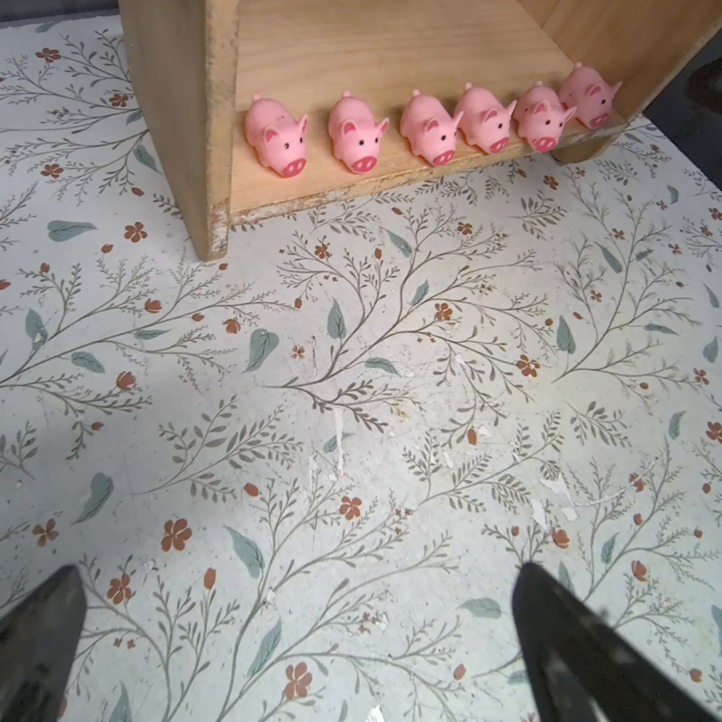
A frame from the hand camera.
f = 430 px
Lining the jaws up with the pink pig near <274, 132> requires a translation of 0.011 metres to the left and 0.076 metres up.
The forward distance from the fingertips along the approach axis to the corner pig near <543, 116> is 0.298 metres.
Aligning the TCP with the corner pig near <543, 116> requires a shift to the right.
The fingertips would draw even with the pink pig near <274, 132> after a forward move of 0.223 metres.
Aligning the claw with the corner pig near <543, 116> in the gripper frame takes 0.188 metres to the right and 0.084 metres up.
